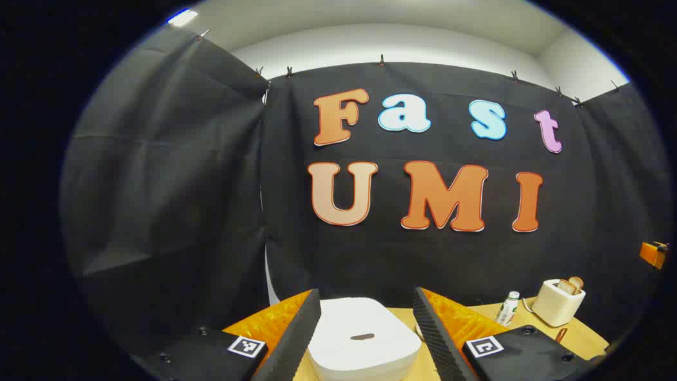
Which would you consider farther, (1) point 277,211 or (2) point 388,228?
(1) point 277,211

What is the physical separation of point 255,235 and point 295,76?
1041 millimetres

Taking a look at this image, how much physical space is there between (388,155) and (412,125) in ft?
0.625

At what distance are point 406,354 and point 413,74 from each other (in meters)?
1.189

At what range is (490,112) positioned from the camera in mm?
697

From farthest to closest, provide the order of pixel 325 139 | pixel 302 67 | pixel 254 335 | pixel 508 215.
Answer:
pixel 302 67 → pixel 325 139 → pixel 508 215 → pixel 254 335

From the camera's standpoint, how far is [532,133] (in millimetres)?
612

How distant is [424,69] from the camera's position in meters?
0.814

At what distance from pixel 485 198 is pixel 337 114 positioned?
79.0 cm

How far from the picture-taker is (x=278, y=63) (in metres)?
1.060

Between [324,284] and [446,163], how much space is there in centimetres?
84.5

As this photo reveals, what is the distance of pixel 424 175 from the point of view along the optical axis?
0.776 meters

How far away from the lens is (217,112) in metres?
0.725

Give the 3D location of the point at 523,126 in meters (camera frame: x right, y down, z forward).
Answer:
(0.852, -0.387, 0.632)

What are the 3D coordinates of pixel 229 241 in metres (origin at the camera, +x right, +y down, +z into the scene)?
(-0.477, 0.234, 0.770)

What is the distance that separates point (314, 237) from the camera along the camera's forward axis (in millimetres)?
932

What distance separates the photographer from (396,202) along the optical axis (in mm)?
810

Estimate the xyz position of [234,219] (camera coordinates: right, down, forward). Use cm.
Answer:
(-46.5, 13.3, 82.2)

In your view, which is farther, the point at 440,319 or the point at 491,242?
the point at 491,242

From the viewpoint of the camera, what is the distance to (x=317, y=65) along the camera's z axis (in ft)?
3.319

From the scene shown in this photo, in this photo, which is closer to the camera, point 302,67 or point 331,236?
point 331,236

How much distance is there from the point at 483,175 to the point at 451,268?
47.7cm

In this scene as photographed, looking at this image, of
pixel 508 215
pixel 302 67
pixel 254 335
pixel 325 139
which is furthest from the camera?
pixel 302 67
